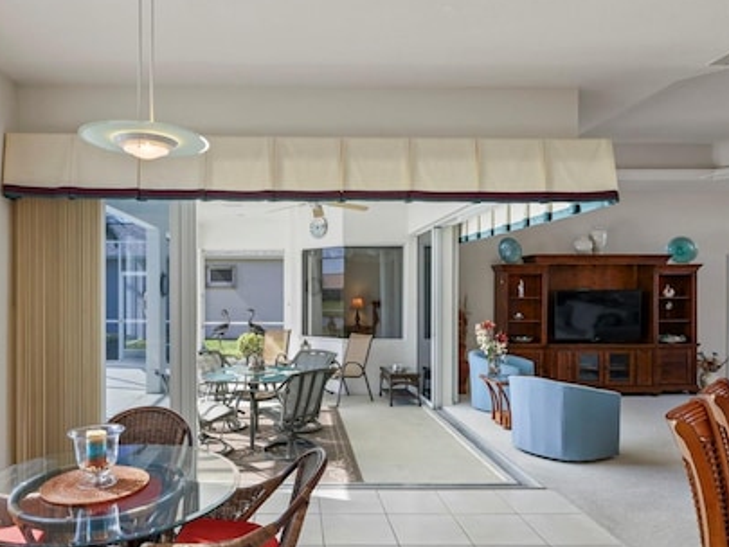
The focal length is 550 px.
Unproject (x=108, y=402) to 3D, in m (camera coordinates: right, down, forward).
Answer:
(-1.82, 0.91, 3.64)

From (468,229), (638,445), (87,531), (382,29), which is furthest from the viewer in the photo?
(468,229)

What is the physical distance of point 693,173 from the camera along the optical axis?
702 cm

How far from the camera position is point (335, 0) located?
2.68 meters

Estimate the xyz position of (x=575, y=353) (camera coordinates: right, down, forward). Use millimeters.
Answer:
(2797, 1104, 7803)

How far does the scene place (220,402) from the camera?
20.8 feet

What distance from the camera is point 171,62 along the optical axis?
3221 millimetres

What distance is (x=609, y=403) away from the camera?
4890 mm

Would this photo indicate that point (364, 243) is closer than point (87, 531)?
No

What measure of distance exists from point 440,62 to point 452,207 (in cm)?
263

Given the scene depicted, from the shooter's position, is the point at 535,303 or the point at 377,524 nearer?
the point at 377,524

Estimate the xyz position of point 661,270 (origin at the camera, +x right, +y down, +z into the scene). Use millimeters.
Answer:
(3990, -12, 8091)

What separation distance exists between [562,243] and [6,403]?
731cm

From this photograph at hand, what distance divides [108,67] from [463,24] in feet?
6.89

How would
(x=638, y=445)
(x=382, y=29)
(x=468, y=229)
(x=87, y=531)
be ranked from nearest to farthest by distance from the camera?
1. (x=87, y=531)
2. (x=382, y=29)
3. (x=638, y=445)
4. (x=468, y=229)

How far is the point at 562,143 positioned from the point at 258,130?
6.57ft

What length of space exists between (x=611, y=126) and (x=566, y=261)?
2278 mm

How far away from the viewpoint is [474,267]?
8239 millimetres

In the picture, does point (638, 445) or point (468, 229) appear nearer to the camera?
point (638, 445)

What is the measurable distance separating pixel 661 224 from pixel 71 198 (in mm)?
8099

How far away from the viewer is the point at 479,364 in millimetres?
6702

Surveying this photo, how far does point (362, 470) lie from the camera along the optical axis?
4.41m

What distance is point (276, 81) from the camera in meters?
3.61
